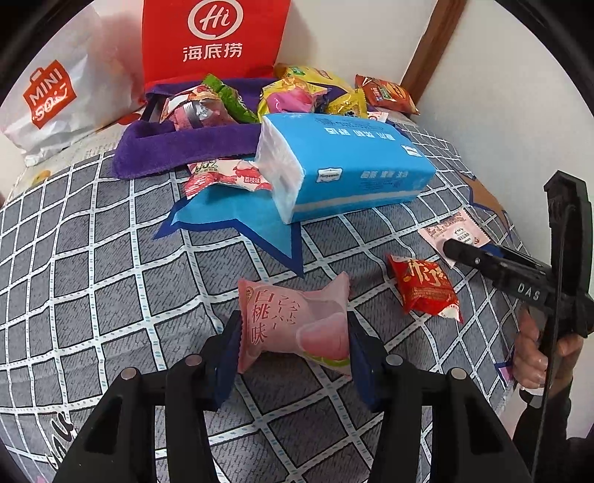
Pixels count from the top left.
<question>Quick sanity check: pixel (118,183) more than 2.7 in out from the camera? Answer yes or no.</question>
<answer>yes</answer>
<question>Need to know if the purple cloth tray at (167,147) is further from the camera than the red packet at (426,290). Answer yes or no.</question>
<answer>yes</answer>
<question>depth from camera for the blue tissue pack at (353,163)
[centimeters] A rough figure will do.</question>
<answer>Somewhere near 15 cm.</answer>
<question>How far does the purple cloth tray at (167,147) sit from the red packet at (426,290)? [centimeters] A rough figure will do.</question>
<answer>Approximately 23 cm.</answer>
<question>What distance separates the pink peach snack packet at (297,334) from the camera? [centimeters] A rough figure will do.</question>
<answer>10 cm.</answer>
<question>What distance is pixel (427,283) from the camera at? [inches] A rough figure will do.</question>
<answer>5 in from the camera.</answer>
